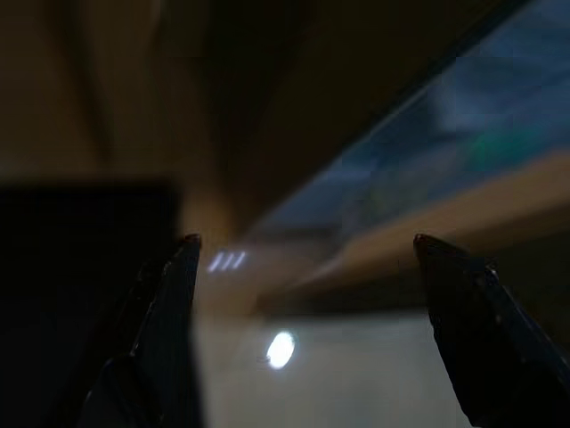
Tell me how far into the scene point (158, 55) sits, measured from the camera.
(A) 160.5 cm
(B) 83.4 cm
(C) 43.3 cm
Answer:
(B)
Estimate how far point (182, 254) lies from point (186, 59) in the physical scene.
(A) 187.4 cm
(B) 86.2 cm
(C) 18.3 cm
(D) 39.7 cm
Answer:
(B)
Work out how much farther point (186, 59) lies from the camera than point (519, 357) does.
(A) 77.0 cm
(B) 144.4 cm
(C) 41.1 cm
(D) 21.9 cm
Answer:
(A)
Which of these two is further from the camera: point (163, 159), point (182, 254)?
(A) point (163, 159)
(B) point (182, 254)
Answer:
(A)
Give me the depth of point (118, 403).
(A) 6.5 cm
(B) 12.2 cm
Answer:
(A)
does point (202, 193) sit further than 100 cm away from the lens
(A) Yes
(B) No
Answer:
(B)
